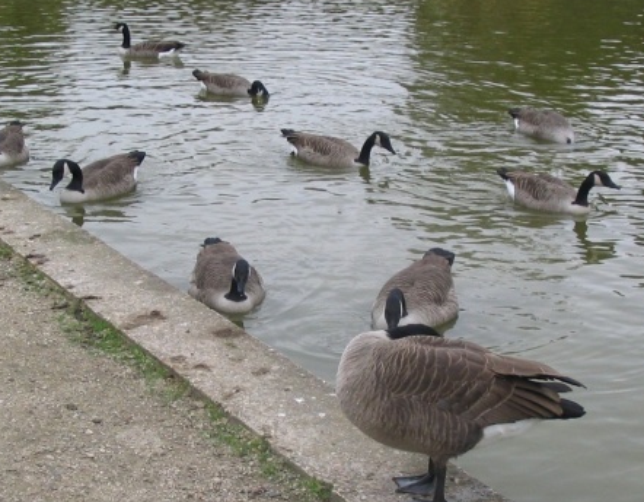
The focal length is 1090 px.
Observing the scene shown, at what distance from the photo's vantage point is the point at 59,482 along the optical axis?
16.9 ft

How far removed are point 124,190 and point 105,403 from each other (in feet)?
19.0

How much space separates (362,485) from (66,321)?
8.79 feet

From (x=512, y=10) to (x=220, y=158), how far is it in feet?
43.0

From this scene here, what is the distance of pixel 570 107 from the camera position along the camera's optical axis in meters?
15.3

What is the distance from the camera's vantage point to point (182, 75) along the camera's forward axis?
18.0m

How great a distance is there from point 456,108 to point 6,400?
1016 centimetres

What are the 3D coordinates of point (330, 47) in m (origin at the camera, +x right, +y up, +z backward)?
(0.14, 3.67, -19.87)

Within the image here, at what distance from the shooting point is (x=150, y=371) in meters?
6.25

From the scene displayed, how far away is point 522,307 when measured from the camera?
874 cm

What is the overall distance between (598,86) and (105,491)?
1307cm

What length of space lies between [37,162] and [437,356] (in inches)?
345

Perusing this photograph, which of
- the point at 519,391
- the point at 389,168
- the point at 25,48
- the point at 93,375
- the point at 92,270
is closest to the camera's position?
the point at 519,391

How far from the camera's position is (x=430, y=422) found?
15.6 ft

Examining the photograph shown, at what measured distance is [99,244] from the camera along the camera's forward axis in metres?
8.26

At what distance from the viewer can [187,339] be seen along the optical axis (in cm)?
658

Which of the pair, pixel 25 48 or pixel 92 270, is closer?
pixel 92 270

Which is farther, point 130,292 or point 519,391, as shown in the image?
point 130,292

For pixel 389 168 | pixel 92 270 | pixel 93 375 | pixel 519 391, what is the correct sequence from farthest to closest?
pixel 389 168 > pixel 92 270 > pixel 93 375 > pixel 519 391

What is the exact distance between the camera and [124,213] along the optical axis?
36.3 feet

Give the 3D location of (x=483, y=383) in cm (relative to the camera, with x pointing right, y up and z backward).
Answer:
(71, -58, -483)

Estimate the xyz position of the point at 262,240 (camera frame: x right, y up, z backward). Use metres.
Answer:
(-0.55, 0.10, -10.23)
